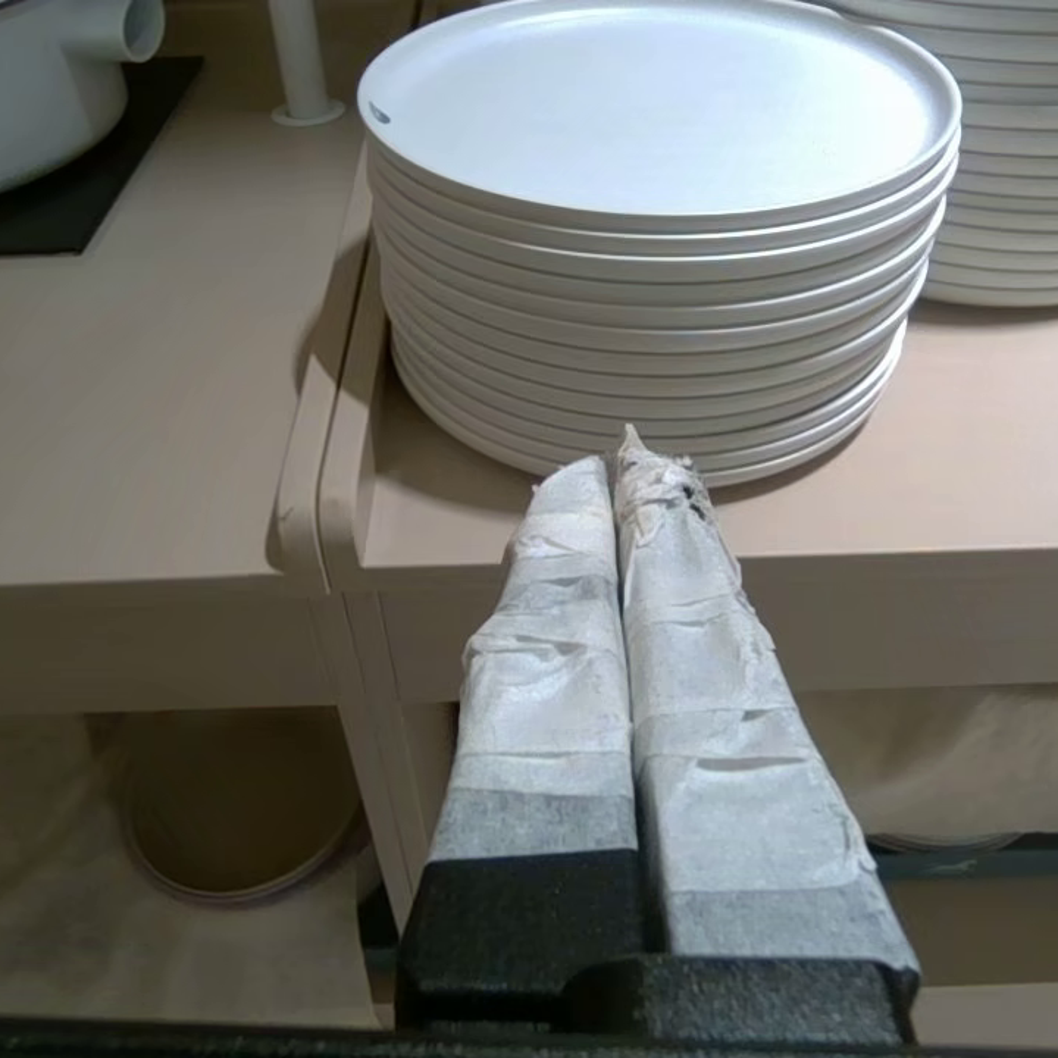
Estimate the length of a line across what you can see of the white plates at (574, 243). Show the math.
True size ≈ 21.5 cm
Endpoints: (376, 243), (935, 243)
Apparent size = 935 - 376 = 559 px
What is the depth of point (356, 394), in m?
0.40
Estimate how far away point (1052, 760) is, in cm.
65.4
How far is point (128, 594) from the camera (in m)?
0.37
